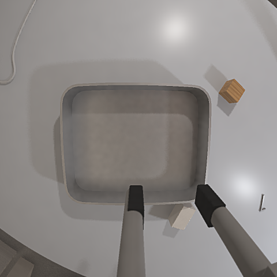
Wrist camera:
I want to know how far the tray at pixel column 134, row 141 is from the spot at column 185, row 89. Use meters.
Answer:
Around 0.111 meters.
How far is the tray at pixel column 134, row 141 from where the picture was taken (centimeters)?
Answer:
Around 28.4 centimeters.
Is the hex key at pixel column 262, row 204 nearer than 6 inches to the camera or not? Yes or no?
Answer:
No.
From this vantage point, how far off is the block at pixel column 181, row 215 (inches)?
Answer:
Around 10.8 inches.
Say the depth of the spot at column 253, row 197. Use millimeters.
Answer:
Around 311 millimeters.
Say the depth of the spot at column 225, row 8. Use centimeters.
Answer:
Around 26.3 centimeters.
